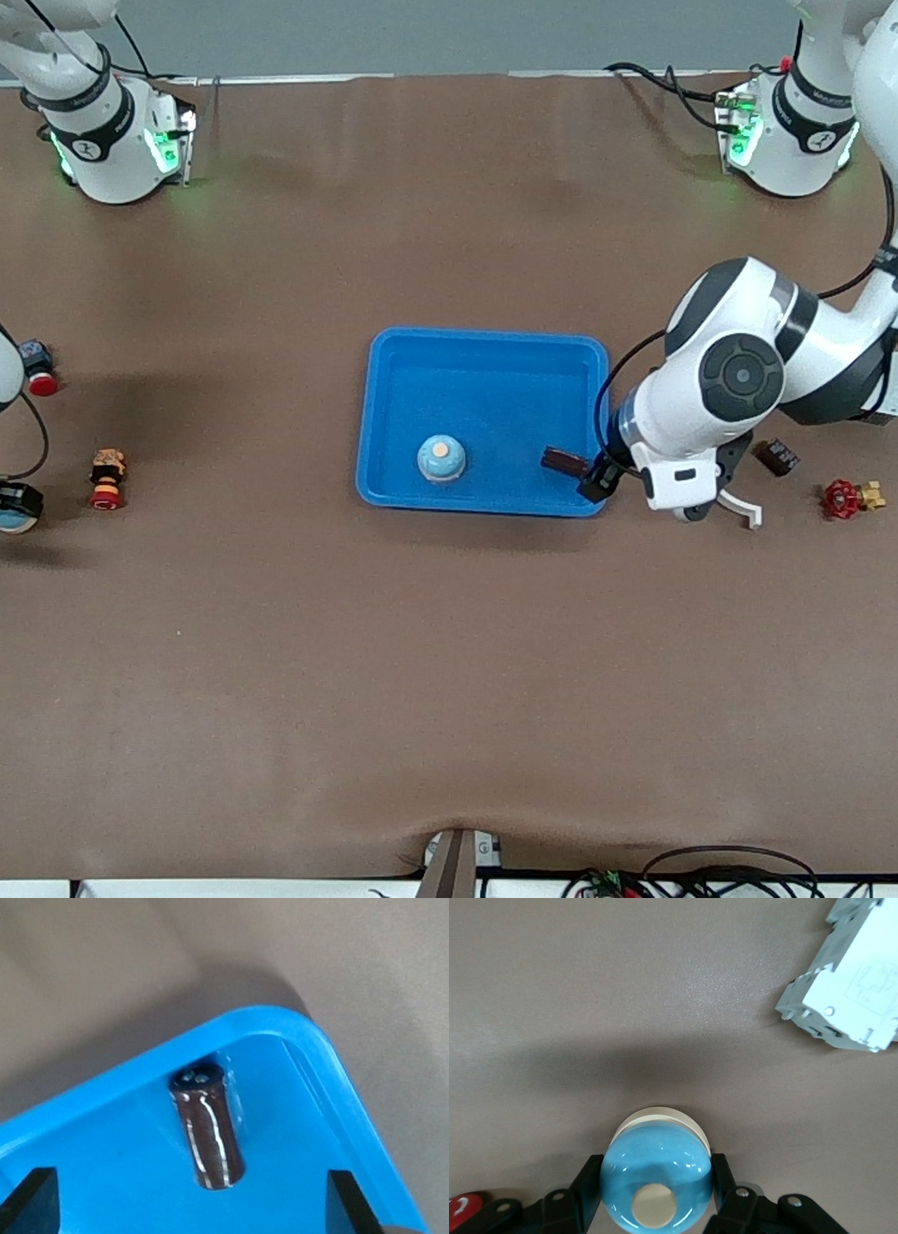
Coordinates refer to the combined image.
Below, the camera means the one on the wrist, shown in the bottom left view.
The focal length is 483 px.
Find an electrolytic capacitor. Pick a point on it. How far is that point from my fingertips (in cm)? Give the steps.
Where the fingertips would meet: at (192, 1197), depth ≈ 16.4 cm
Electrolytic capacitor: at (206, 1129), depth ≈ 24.3 cm
Forward = object depth − fingertip depth = 24.3 − 16.4 = 7.9 cm
Right of the fingertips ≈ 0.2 cm
Down from the fingertips ≈ -0.5 cm
Distance = √(forward² + right² + down²) = √(7.9² + 0.2² + (-0.5)²) = 7.9 cm
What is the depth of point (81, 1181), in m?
0.296
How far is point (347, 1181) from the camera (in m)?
0.140
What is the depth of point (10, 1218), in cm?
11.9
